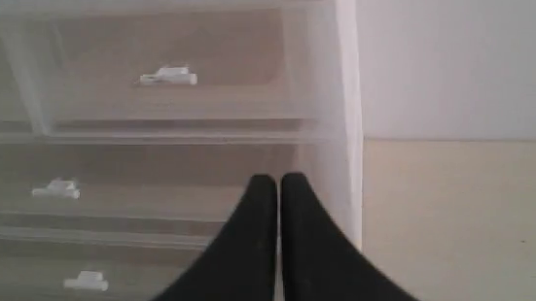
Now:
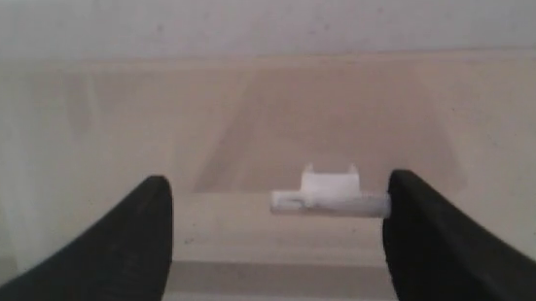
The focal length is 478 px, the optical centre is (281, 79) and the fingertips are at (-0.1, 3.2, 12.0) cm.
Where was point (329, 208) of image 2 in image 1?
[167, 80]
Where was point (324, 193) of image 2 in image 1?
[167, 75]
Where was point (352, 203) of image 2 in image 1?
[178, 78]
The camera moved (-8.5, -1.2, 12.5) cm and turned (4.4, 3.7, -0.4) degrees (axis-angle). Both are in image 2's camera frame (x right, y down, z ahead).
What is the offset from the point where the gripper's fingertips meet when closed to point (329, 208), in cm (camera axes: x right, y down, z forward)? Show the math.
Same point in image 1: (167, 80)
Lens distortion: small
With the camera's turn undone = (167, 80) rotated by (-4.4, -3.7, 0.4) degrees = (133, 116)
Parallax in x = 133 - 329 = -196 px
Pixels from centre = 133 - 281 = -148 px
Depth = (focal length * move right - pixels from centre * move ahead) / parallax = (478 * (-8.5) - (-148) * 12.5) / (-196) = (-4063 - (-1850)) / (-196) = -2213 / (-196) = 11.3 cm
Right of the camera = (x - centre x) * depth / focal length = (329 - 281) * 11.3 / 478 = 1.1 cm
Down from the camera = (y - centre y) * depth / focal length = (208 - 79) * 11.3 / 478 = 3.0 cm
Offset = (right, down, depth) - fingertips = (1.1, 3.0, 11.3) - (-0.1, 3.2, 12.0) = (1.2, -0.2, -0.7) cm
Is that point where the fingertips would close? yes
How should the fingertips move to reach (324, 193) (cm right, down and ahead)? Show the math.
Same point in image 1: (167, 75)
Lens distortion: small
With the camera's turn undone = (167, 75) rotated by (-4.4, -3.7, 0.4) degrees = (133, 111)
Parallax in x = 133 - 324 = -191 px
Pixels from centre = 133 - 281 = -148 px
Depth = (focal length * move right - pixels from centre * move ahead) / parallax = (478 * (-8.5) - (-148) * 12.5) / (-191) = (-4063 - (-1850)) / (-191) = -2213 / (-191) = 11.6 cm
Right of the camera = (x - centre x) * depth / focal length = (324 - 281) * 11.6 / 478 = 1.0 cm
Down from the camera = (y - centre y) * depth / focal length = (193 - 79) * 11.6 / 478 = 2.8 cm
Offset = (right, down, depth) - fingertips = (1.0, 2.8, 11.6) - (-0.1, 3.2, 12.0) = (1.1, -0.4, -0.4) cm
Is that point where the fingertips would close? yes
